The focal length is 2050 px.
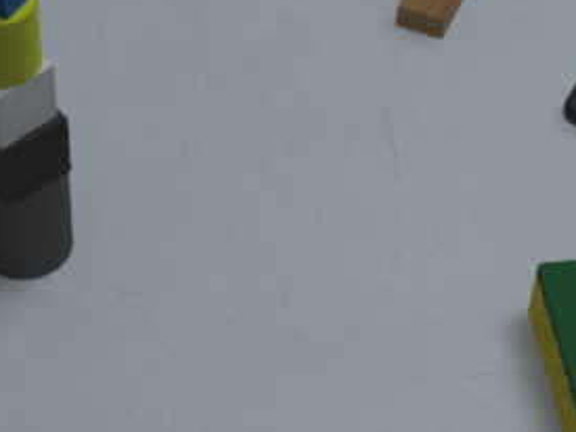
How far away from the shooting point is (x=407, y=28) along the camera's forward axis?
3.770 feet

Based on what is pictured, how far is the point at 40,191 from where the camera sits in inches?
38.52

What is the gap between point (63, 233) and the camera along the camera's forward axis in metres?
1.01

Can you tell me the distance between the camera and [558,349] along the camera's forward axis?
97.2cm

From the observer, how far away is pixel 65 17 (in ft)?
3.76

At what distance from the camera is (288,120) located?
43.35 inches

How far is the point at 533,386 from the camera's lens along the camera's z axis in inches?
39.09

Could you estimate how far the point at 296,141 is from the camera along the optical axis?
1091mm

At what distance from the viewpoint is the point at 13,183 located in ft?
3.15
